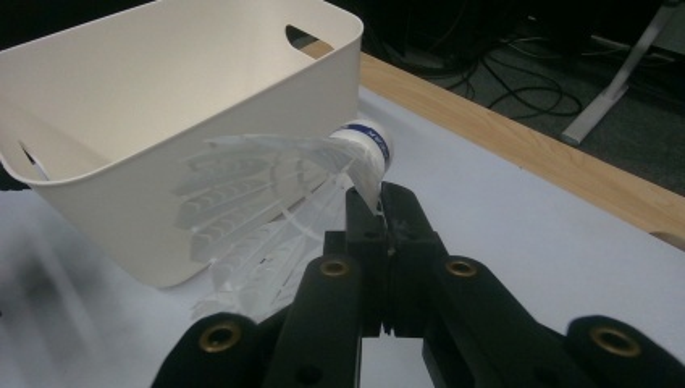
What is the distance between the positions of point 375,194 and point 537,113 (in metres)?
1.563

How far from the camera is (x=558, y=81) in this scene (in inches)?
61.45

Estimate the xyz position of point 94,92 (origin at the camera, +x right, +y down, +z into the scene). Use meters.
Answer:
(-0.228, -0.092, 0.321)

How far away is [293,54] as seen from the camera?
0.384 metres

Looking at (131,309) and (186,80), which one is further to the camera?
(186,80)

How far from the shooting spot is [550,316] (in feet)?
0.914

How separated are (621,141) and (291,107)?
4.982 feet

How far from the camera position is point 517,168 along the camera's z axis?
14.81 inches

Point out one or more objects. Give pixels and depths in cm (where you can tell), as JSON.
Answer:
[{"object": "shuttlecock", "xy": [277, 201]}, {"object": "bin", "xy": [163, 122], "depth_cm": 38.5}]

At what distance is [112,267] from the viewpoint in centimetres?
31.2

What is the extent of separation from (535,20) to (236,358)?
229.3cm

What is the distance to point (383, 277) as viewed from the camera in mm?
80

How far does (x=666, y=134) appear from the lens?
1.321 meters

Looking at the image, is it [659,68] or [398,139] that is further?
[659,68]

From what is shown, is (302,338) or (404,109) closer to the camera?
(302,338)

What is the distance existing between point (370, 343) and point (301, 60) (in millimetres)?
290

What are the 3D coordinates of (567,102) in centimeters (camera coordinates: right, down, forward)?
(95.2, -38.1, 146.9)

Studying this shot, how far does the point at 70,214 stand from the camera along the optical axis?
0.195 meters
